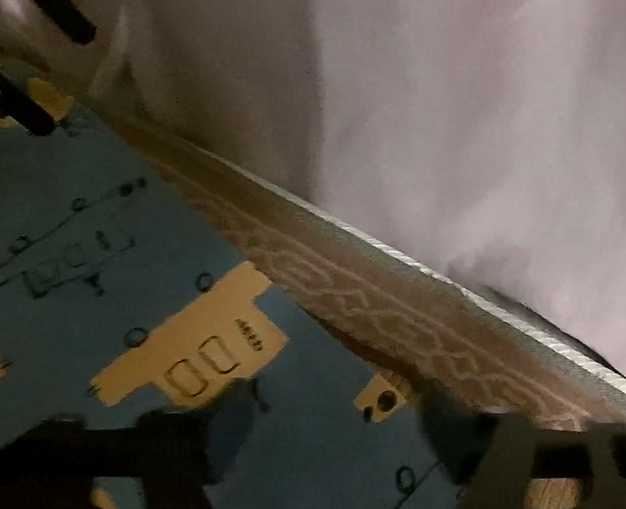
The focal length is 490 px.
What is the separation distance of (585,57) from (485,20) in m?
0.039

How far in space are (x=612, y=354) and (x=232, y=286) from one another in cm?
17.6

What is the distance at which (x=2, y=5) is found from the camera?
327 millimetres

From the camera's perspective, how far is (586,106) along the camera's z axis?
0.508ft

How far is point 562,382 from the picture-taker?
0.612 ft

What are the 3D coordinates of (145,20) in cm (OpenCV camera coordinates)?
(-10.0, -13.8, 25.4)

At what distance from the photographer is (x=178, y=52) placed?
25.1cm

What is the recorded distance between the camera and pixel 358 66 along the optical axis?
201 mm

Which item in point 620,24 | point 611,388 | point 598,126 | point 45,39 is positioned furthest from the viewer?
point 45,39

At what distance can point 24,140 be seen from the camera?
24.3 centimetres

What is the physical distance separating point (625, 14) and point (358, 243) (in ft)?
0.494

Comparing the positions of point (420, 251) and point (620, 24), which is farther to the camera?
point (420, 251)

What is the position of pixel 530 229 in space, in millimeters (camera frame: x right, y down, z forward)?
(96, -12, 203)

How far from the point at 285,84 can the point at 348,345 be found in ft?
0.414

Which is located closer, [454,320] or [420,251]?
[454,320]

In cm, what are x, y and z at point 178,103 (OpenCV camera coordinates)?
(-8.0, -8.9, 27.2)

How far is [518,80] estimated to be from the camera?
0.166m

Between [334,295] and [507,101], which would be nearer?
[507,101]

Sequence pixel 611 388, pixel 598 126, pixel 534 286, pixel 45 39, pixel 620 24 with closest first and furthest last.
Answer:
pixel 620 24
pixel 598 126
pixel 611 388
pixel 534 286
pixel 45 39

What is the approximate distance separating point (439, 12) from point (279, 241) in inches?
4.72

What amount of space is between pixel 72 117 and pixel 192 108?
0.251 feet

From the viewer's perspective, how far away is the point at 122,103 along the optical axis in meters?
0.289

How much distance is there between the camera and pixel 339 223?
0.766 feet
